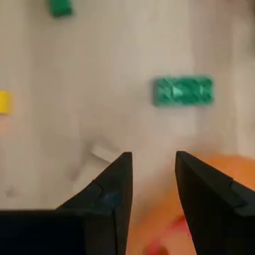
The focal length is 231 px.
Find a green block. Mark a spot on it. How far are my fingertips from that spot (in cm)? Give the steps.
Where the fingertips would meet: at (153, 166), depth ~ 10.9 cm
Green block: at (182, 91), depth ~ 25.4 cm
Forward = object depth - fingertip depth = 25.4 - 10.9 = 14.5 cm
Right of the fingertips ~ 4.6 cm
Down from the fingertips ~ -5.8 cm
Total distance = sqrt(forward**2 + right**2 + down**2) = sqrt(14.5**2 + 4.6**2 + (-5.8)**2) = 16.3 cm
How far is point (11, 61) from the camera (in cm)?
26.5
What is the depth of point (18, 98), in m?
0.268
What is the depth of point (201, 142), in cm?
27.9
